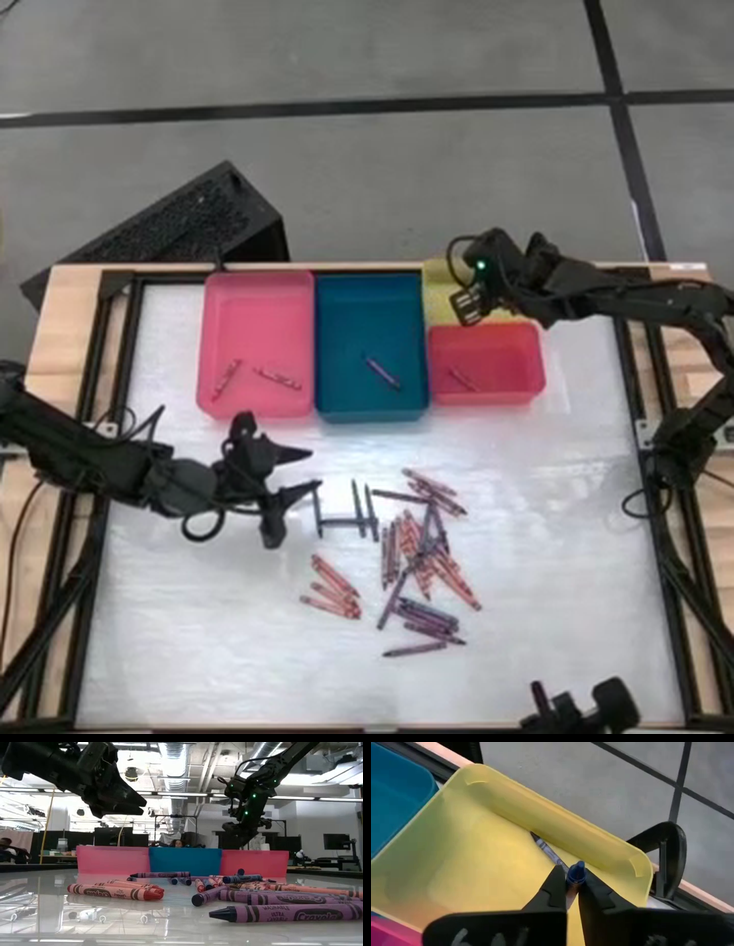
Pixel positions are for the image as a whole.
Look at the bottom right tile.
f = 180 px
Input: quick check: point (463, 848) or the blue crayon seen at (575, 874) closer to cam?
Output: The blue crayon seen at (575, 874) is in front.
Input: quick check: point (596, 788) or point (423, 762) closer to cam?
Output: Point (423, 762) is in front.
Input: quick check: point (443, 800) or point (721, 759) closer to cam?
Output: Point (443, 800) is in front.
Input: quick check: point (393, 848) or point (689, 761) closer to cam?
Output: Point (393, 848) is in front.
